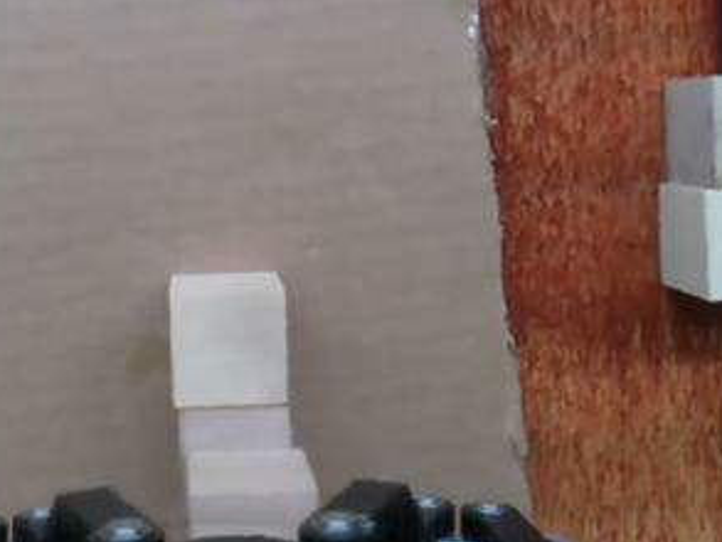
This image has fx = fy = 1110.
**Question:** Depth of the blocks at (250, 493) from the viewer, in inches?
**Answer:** 11 inches

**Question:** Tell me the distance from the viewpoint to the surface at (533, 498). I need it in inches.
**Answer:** 14 inches

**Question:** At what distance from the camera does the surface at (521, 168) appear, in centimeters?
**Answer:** 33 centimeters

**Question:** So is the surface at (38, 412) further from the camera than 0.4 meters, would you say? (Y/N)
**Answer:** N

